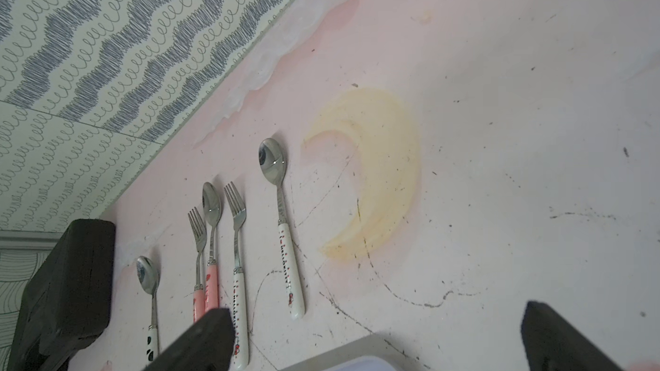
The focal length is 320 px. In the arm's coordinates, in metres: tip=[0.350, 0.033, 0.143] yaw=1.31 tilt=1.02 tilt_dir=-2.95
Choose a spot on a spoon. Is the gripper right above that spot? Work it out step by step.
Spoon: pixel (272, 162)
Going straight down, the gripper lands at: (499, 307)
Offset right in the image ≈ -0.217 m
Offset up in the image ≈ 0.126 m
Image right, in the arm's axes = (cos(yaw), sin(yaw)) = (cos(1.31), sin(1.31)) = (0.258, 0.966)
Image up, in the arm's axes = (-sin(yaw), cos(yaw)) = (-0.966, 0.258)
Move = offset right * image right + offset up * image up = -0.217 * (0.258, 0.966) + 0.126 * (-0.966, 0.258) = (-0.178, -0.177) m
Goal = tip + move = (0.350, 0.033) + (-0.178, -0.177) = (0.172, -0.144) m
Length of the move = sqrt((-0.178)^2 + (-0.177)^2) = 0.251 m
Lined up (within 0.02 m)? 0.251 >= 0.02, so no
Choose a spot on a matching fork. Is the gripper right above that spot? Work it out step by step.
Matching fork: pixel (235, 201)
Going straight down, the gripper lands at: (499, 307)
Offset right in the image ≈ -0.299 m
Offset up in the image ≈ 0.099 m
Image right, in the arm's axes = (cos(yaw), sin(yaw)) = (cos(1.31), sin(1.31)) = (0.258, 0.966)
Image up, in the arm's axes = (-sin(yaw), cos(yaw)) = (-0.966, 0.258)
Move = offset right * image right + offset up * image up = -0.299 * (0.258, 0.966) + 0.099 * (-0.966, 0.258) = (-0.173, -0.263) m
Goal = tip + move = (0.350, 0.033) + (-0.173, -0.263) = (0.177, -0.230) m
Length of the move = sqrt((-0.173)^2 + (-0.263)^2) = 0.315 m
Lined up (within 0.02 m)? 0.315 >= 0.02, so no
